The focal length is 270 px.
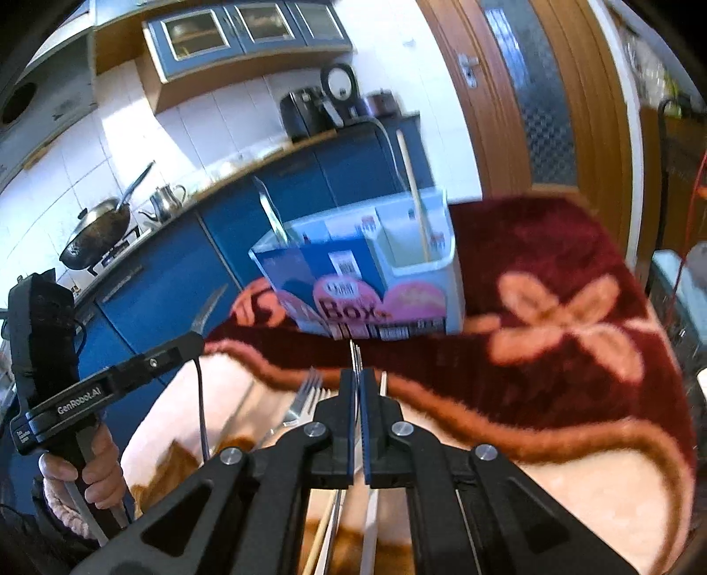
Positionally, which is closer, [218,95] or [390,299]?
[390,299]

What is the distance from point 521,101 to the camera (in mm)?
795

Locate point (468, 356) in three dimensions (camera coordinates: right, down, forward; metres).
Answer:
(0.091, 0.039, 0.200)

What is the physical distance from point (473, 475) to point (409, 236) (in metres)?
0.213

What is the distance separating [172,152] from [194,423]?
121.8 centimetres

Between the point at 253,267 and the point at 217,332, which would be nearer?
the point at 217,332

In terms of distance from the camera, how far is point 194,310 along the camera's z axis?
2.247 ft

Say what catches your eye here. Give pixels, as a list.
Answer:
- thin utensil (355, 358)

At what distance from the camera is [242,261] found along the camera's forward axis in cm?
76.6

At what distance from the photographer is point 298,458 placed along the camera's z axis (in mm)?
65

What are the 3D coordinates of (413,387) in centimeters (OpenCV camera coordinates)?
(4.6, 6.2, 19.9)

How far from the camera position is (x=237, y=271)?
0.762m

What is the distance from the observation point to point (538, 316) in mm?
220

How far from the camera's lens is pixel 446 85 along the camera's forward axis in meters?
0.973

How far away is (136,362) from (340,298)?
168 mm

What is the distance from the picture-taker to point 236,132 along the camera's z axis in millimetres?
1055

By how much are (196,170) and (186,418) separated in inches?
46.22

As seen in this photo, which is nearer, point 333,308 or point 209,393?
point 333,308
